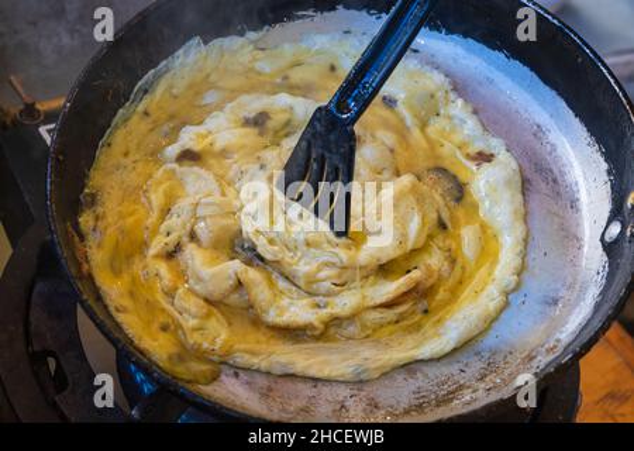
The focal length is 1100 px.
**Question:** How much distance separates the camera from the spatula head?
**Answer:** 56.7 cm.

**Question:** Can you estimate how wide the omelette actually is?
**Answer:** 23.5 cm.

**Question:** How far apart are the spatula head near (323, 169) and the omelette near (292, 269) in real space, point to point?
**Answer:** 5.5 cm.

